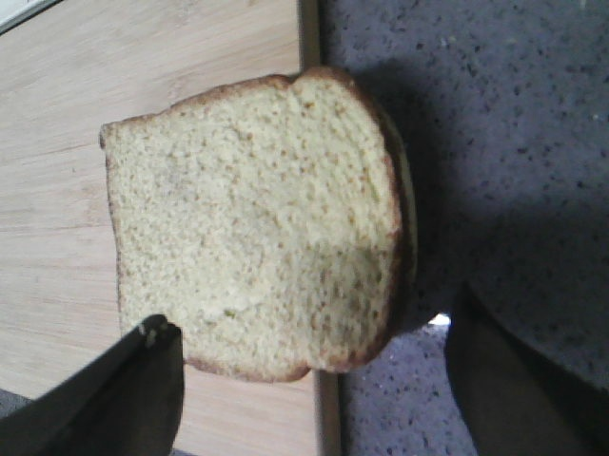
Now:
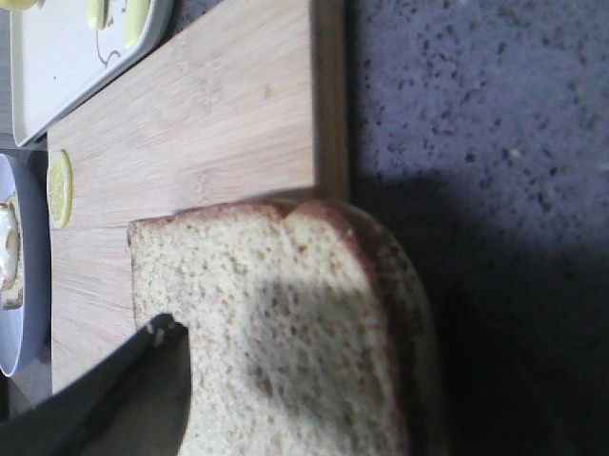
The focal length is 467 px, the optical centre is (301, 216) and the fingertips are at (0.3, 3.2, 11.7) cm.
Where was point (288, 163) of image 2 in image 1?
[274, 58]
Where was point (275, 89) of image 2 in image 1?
out of view
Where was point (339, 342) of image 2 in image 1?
[343, 167]
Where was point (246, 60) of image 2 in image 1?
out of view
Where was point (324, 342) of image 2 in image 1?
[329, 171]
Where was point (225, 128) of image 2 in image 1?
[202, 36]
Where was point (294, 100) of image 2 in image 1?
[279, 4]
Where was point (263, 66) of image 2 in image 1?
out of view
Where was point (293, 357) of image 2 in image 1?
[302, 190]
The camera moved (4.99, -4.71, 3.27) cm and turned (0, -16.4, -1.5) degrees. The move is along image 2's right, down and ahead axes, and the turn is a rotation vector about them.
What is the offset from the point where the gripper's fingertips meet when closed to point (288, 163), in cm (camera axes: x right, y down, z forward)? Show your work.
In image 1: (274, 58)
Lens distortion: small
With the camera's turn undone = (274, 58) rotated by (0, 16.4, 1.5) degrees = (414, 55)
Disparity in x = 414 - 288 = 126 px
Pixels from centre = 414 - 301 = 113 px
Depth = (focal length × move right - pixels from centre × move ahead) / disparity = (467 × 4.99 - 113 × 3.27) / 126 = (2330.33 - 369.51) / 126 = 1960.82 / 126 = 15.6 cm
Right of the camera = (x - centre x) × depth / focal length = (288 - 301) × 15.6 / 467 = -0.4 cm
Down from the camera = (y - centre y) × depth / focal length = (163 - 216) × 15.6 / 467 = -1.8 cm
Offset = (right, down, depth) - fingertips = (-0.4, -1.8, 15.6) - (0.3, 3.2, 11.7) = (-0.7, -5.0, 3.9) cm
Between the fingers? no
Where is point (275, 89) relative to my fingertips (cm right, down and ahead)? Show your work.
In image 1: out of view, so can't triangulate
Depth ≈ 16.0 cm
Right of the camera = (x - centre x) × depth / focal length = (275 - 301) × 16.0 / 467 = -0.9 cm
Down from the camera = (y - centre y) × depth / focal length = (89 - 216) × 16.0 / 467 = -4.4 cm
Offset = (right, down, depth) - fingertips = (-0.9, -4.4, 16.0) - (0.3, 3.2, 11.7) = (-1.2, -7.6, 4.3) cm
Between the fingers? no
